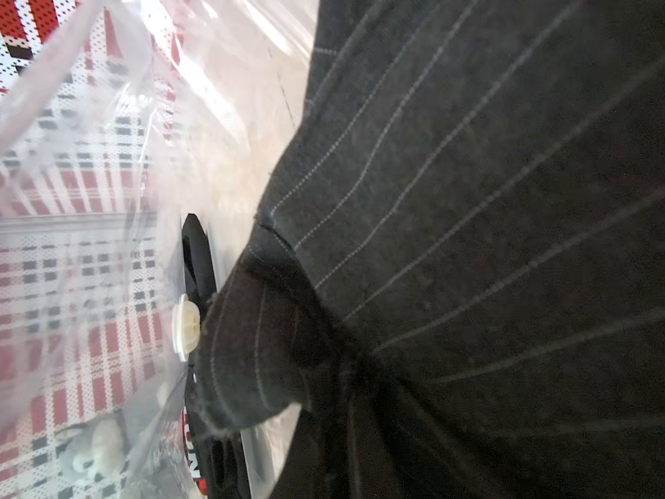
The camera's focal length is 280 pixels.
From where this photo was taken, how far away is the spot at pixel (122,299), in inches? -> roughly 29in
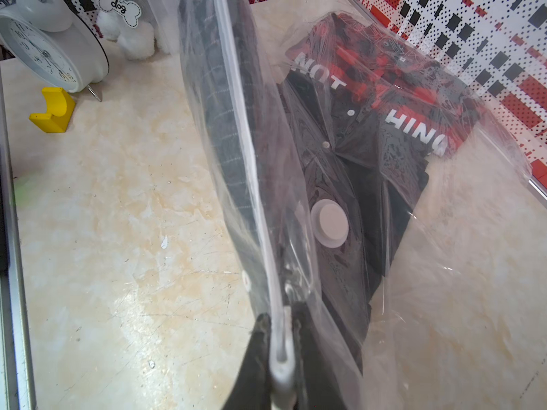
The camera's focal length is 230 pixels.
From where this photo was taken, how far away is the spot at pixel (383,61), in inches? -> roughly 19in
